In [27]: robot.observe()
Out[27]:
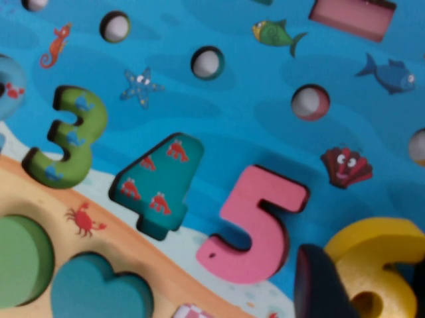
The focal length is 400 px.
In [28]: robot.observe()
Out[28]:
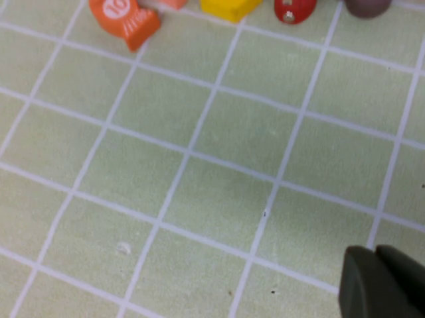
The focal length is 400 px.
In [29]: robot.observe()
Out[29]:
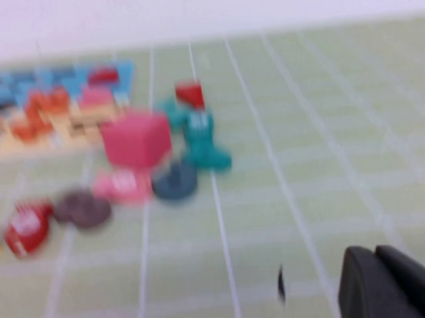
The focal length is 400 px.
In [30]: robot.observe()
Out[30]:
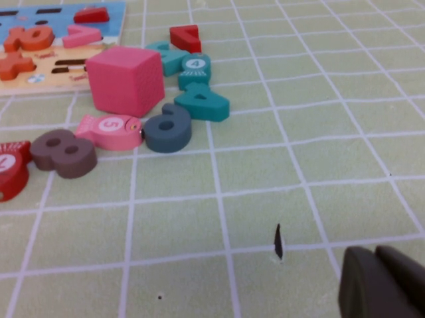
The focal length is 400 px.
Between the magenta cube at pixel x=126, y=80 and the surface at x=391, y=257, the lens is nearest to the surface at x=391, y=257.
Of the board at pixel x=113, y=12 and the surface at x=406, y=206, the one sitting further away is the board at pixel x=113, y=12.
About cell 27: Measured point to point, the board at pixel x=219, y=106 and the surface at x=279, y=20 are 0.036 m apart.
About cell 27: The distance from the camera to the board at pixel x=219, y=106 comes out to 0.145 m.
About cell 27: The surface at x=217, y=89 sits 0.146 m from the camera.
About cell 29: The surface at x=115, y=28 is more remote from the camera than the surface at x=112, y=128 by 0.241 m.
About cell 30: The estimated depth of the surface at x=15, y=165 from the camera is 0.237 m.
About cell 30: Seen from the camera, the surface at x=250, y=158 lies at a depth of 0.258 m.
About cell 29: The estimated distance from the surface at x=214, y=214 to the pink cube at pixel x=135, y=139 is 0.080 m.
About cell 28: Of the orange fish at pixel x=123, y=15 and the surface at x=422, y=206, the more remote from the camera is the orange fish at pixel x=123, y=15.
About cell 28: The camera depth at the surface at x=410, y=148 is 0.207 m.
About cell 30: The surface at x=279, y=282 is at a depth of 0.190 m.
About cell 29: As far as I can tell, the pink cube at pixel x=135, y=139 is 0.295 m from the camera.
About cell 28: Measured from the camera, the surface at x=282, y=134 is 0.215 m away.
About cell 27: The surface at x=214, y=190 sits 0.147 m from the camera.
